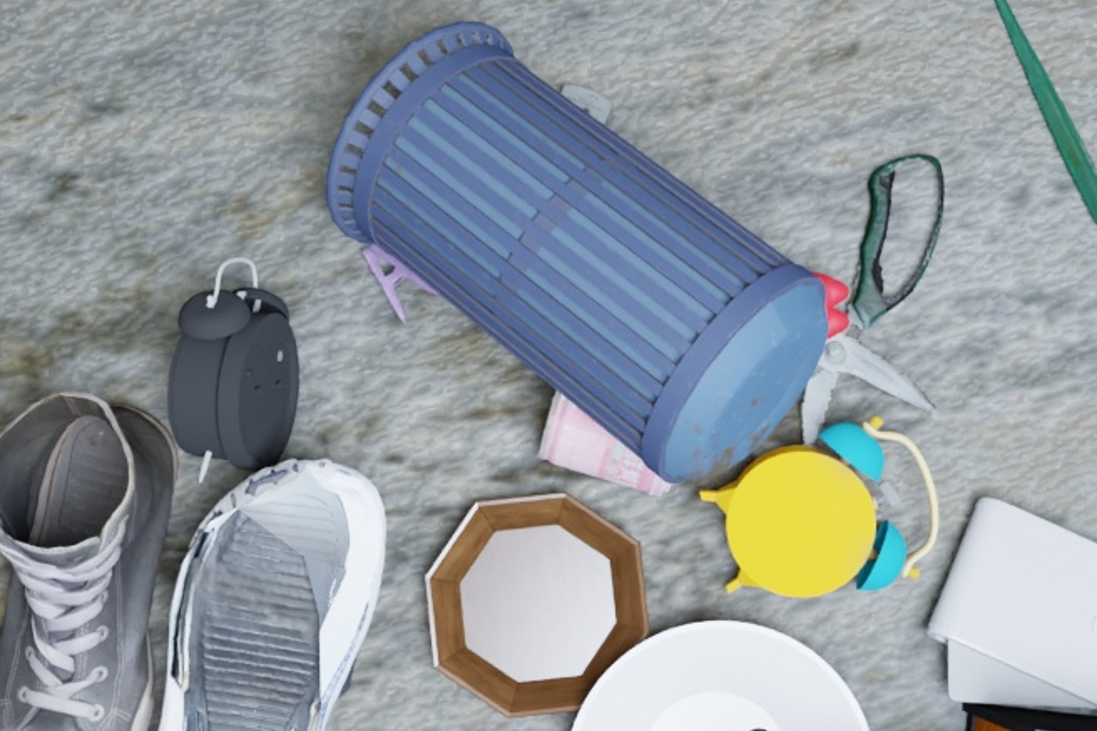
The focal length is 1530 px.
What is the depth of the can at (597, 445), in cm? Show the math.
Edges: (553, 396), (670, 490)
Real size ≈ 8.5 cm
Size in the image = √((670 - 553)² + (490 - 396)²) = 150 px
Distance from the camera = focal length × real size / size in the image = 1530 × 8.5 / 150 = 86.7 cm
